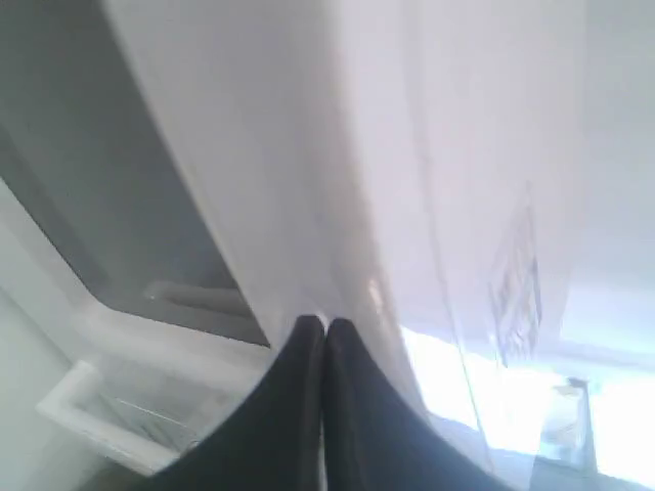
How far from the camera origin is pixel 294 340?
0.336 feet

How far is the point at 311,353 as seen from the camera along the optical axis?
97 millimetres

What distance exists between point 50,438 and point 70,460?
0.070ft

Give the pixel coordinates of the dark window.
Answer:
(92, 183)

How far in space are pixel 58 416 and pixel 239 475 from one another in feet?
1.01

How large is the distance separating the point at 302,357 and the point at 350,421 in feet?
0.07

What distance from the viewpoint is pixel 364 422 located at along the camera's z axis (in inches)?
2.96

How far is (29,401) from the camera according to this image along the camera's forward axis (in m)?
0.30

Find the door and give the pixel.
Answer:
(307, 152)

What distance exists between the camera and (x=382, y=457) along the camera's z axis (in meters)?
0.07

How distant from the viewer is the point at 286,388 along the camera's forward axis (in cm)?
8.4

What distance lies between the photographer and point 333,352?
98mm

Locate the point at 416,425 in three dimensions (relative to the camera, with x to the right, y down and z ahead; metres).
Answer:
(0.014, 0.030, 0.077)

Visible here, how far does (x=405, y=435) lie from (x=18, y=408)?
0.31 m

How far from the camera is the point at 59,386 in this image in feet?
1.04

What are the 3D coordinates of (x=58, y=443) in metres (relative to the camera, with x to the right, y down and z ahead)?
(-0.166, 0.136, 0.316)
